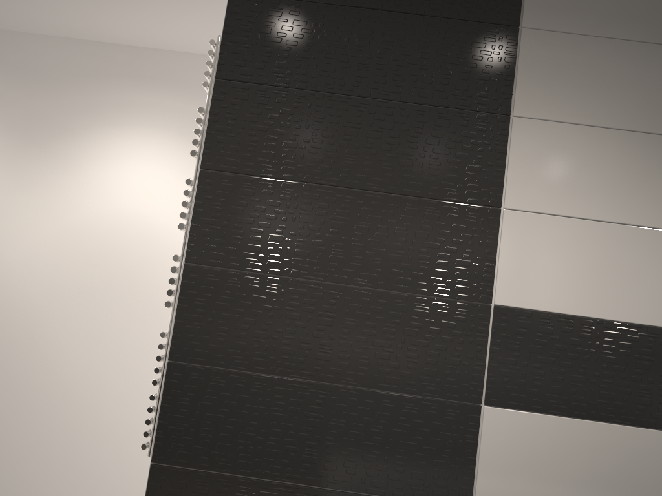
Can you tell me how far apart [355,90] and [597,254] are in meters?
0.85

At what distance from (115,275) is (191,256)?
1374 mm

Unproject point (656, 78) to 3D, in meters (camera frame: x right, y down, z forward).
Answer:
(0.97, -0.45, 1.70)

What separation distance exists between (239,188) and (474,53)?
0.81 metres

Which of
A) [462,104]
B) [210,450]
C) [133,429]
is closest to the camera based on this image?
[210,450]

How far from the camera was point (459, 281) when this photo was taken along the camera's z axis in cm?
164

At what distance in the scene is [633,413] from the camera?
1585 mm

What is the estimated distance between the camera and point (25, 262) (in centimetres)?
286

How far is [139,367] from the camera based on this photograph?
2.79 meters

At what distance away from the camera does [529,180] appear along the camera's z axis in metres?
1.67

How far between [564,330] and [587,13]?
3.13 ft

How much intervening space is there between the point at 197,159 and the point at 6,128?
1.77 metres

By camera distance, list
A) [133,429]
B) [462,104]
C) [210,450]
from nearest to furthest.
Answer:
[210,450], [462,104], [133,429]

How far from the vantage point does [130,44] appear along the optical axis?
9.79 feet

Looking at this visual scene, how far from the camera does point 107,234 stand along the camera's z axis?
9.43ft

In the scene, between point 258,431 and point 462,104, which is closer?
point 258,431

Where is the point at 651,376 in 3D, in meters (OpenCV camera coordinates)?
(0.89, 0.41, 1.60)

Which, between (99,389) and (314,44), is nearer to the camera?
(314,44)

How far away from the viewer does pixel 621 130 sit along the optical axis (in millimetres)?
1686

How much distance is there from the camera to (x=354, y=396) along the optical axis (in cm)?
160

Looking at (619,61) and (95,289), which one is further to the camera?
(95,289)

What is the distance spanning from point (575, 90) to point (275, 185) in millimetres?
935

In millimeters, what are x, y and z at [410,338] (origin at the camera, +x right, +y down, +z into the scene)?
(224, 310, 1619)
